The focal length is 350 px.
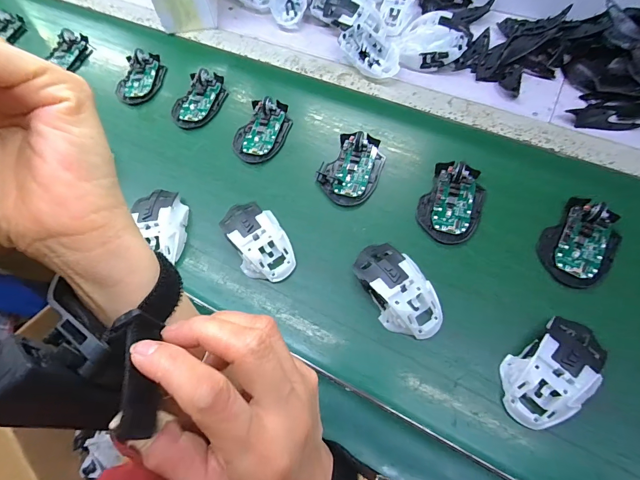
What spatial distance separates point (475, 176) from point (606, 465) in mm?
323

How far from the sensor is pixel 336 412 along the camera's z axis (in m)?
0.35

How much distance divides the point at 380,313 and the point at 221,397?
265 mm

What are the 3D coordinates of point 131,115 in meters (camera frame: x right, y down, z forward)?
(-0.300, -0.199, 0.556)

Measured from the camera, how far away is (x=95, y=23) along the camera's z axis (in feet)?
2.34

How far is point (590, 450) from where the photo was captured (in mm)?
324

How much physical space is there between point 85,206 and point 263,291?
0.28 meters

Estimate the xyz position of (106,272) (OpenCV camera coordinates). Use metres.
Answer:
(-0.101, 0.016, 0.166)

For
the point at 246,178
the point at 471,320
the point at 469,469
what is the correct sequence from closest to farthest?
the point at 469,469 < the point at 471,320 < the point at 246,178

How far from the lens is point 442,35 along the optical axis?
568 mm

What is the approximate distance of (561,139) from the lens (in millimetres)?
488

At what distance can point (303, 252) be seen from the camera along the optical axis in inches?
16.95

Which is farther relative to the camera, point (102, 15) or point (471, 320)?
point (102, 15)

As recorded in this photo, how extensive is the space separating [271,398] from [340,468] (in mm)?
90

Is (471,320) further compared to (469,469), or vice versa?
(471,320)

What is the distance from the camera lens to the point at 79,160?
146mm

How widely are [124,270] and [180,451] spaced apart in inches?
3.55

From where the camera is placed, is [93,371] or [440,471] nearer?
[93,371]

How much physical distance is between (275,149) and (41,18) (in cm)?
67.1

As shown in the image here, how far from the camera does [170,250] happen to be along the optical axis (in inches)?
16.88

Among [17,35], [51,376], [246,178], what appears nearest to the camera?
[51,376]

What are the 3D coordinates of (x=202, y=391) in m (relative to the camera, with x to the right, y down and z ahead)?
(-0.048, 0.063, 0.144)

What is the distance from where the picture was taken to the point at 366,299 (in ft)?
1.31
